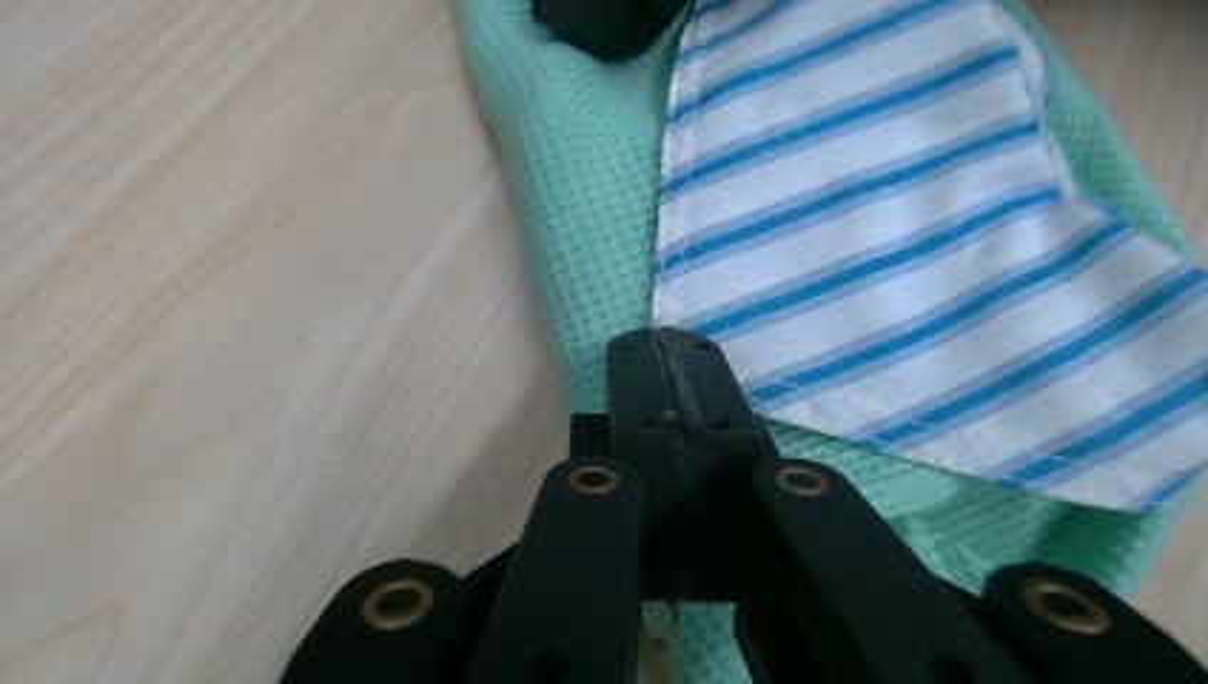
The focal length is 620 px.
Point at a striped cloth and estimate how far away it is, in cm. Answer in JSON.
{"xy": [944, 314], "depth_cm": 10.5}
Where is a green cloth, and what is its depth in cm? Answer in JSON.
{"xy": [576, 106], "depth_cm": 11.4}
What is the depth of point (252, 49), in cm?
14.2
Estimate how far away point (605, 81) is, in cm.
12.0
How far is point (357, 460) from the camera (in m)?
0.115
